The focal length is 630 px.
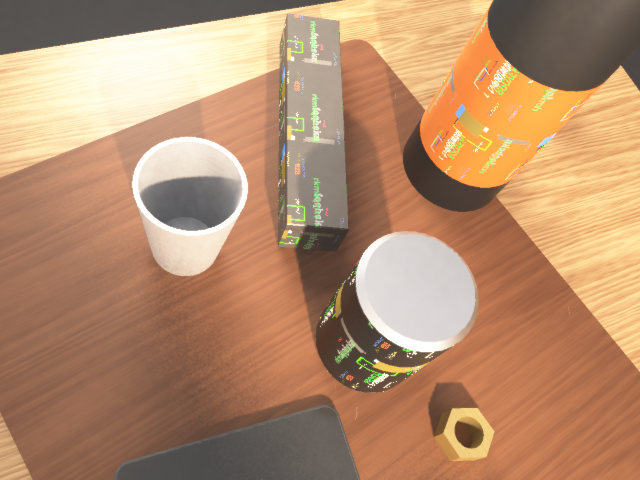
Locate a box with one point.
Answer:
[311,136]

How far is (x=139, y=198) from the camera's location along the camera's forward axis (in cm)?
37.1

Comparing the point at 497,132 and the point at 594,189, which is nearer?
the point at 497,132

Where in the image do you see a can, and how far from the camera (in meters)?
[396, 312], 0.352 meters

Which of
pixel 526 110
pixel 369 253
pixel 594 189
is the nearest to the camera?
pixel 369 253

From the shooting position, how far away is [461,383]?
46.2cm

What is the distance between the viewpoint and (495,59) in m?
0.40

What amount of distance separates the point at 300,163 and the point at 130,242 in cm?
13.6

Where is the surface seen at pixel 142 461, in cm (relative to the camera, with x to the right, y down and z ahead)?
(-10.8, 13.5, 38.1)

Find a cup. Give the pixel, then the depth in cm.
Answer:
(188, 201), 44.9 cm

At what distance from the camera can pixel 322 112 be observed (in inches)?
19.42

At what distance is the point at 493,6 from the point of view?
0.40 m

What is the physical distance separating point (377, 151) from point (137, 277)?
0.23 m

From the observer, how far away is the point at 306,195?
45.7cm

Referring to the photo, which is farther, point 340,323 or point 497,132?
point 497,132

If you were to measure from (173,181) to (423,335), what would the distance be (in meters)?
0.20

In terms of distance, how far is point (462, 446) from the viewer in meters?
0.42

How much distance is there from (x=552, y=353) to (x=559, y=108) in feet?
0.62

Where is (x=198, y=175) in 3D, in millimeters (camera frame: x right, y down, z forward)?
(-82, -44, 425)

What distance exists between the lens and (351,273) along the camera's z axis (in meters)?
0.38

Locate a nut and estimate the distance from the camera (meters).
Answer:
[476,429], 0.440 meters
